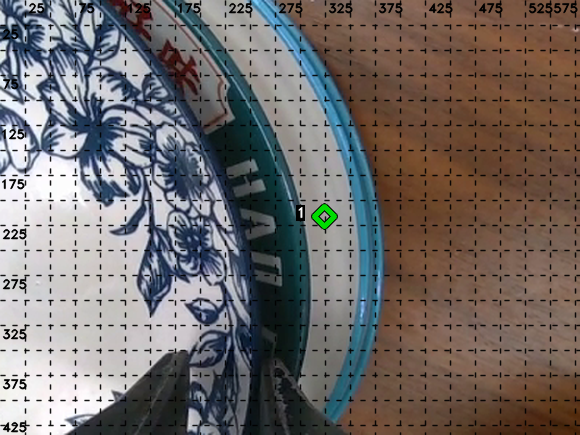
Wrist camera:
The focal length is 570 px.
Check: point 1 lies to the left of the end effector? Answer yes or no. no
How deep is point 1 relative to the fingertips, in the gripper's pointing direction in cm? 3.1cm
